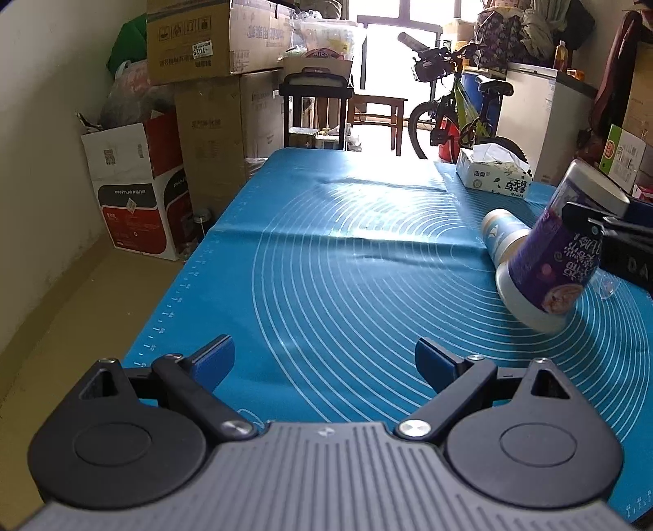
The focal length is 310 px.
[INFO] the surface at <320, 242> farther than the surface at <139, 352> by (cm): 13
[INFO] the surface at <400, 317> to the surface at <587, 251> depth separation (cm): 9
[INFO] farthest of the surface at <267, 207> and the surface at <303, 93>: surface at <303, 93>
